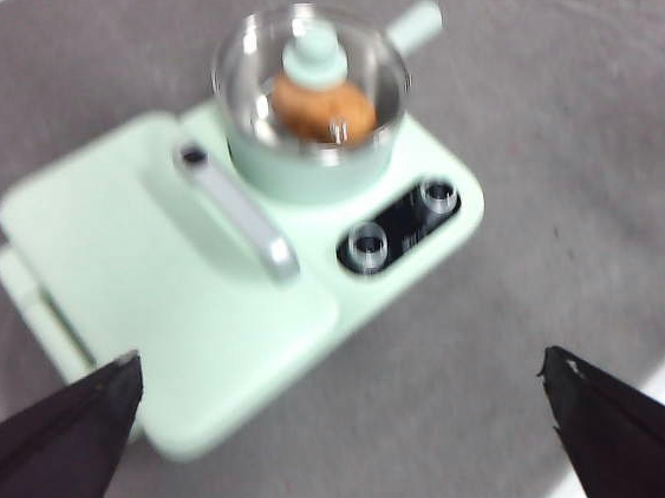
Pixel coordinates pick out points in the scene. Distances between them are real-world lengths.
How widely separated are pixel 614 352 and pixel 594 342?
0.020m

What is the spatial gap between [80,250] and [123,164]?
80 millimetres

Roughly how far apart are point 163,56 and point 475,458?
525mm

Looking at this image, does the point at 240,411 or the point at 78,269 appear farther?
the point at 78,269

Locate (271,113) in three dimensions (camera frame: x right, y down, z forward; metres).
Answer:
(-0.051, -0.113, 0.445)

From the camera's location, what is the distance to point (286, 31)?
0.446 m

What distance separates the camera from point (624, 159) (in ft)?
1.940

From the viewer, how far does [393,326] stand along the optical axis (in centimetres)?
49.9

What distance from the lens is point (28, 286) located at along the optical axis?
16.26 inches

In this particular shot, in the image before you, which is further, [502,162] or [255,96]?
[502,162]

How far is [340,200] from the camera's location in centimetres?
47.1

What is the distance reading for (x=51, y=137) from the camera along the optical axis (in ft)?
1.826

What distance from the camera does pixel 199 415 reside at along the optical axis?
1.226 ft

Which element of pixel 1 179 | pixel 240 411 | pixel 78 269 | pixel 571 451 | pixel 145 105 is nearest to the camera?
pixel 571 451

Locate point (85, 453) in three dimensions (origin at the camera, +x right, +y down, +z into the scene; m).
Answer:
(-0.046, 0.038, 0.102)

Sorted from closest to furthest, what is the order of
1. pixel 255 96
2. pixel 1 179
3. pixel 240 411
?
pixel 240 411 < pixel 255 96 < pixel 1 179

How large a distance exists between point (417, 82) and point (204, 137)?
0.263 metres

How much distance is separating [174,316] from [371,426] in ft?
0.631

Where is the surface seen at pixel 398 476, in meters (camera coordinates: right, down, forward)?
(0.055, 0.188, 0.449)

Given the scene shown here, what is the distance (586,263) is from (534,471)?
21.0 centimetres

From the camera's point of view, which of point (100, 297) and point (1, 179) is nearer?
point (100, 297)

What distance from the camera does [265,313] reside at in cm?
40.3

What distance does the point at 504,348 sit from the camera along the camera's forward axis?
19.56 inches
